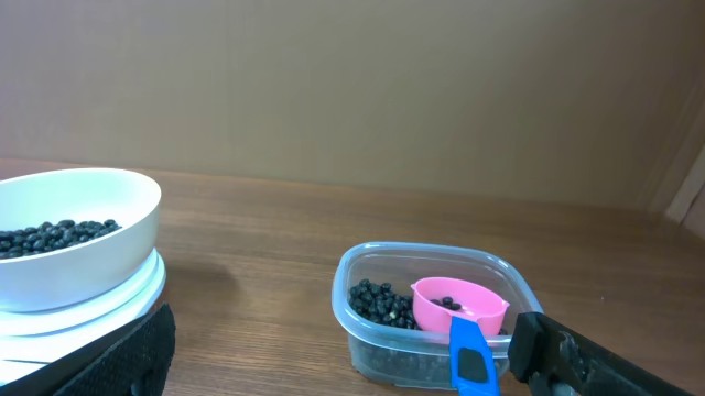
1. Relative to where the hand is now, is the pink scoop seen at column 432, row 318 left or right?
Right
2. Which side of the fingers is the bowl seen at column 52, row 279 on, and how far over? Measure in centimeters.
21.2 centimetres to the left
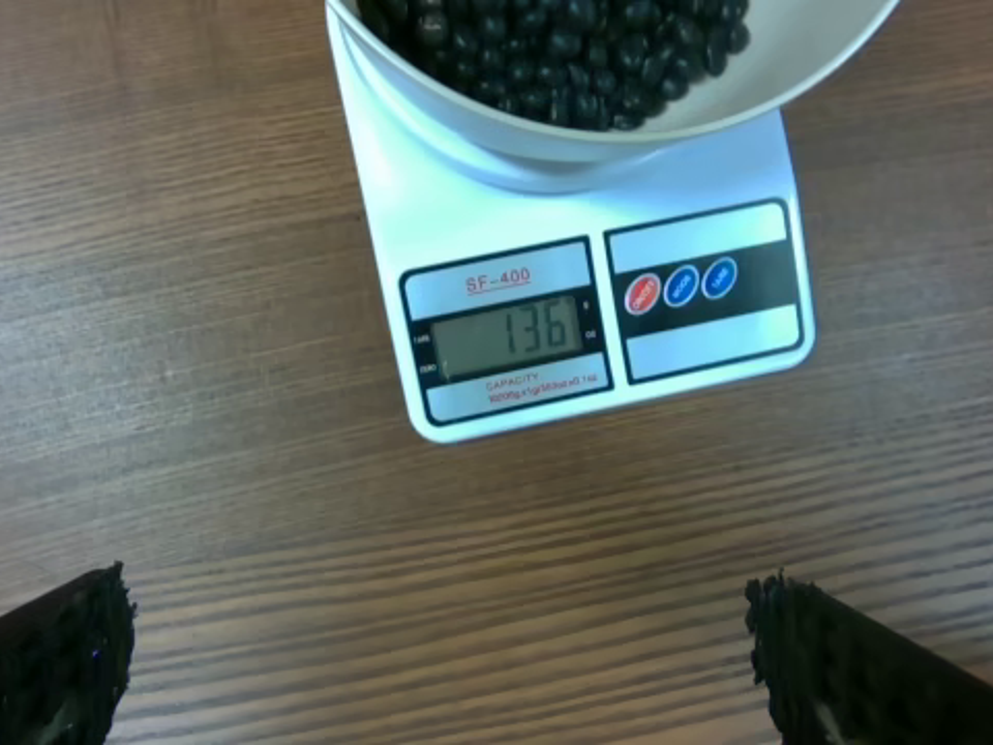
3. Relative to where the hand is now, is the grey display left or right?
Right
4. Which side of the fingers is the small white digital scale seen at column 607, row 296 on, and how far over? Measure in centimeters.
5.2 centimetres to the right
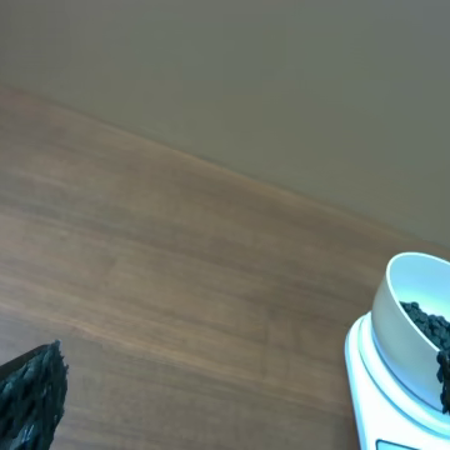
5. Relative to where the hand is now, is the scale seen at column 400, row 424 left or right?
Right
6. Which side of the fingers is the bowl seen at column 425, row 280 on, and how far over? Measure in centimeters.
17.3 centimetres to the right
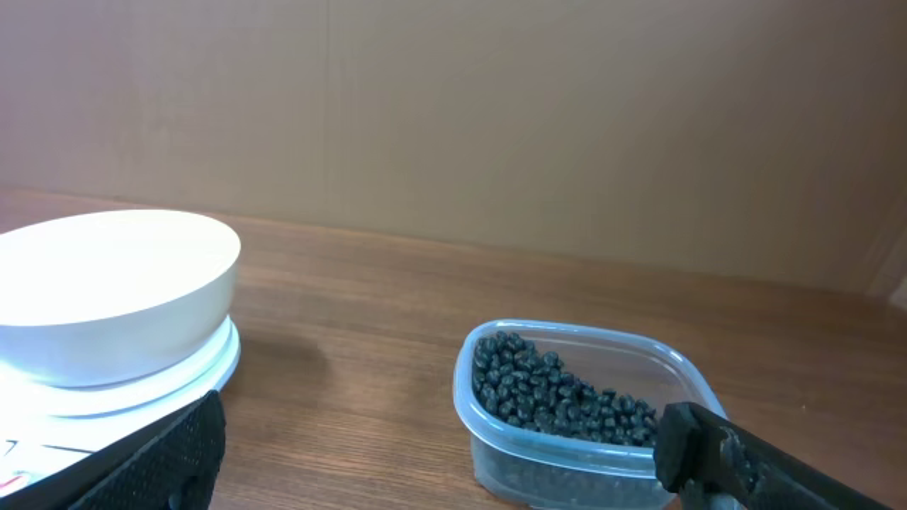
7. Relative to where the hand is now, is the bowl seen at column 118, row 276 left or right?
Left
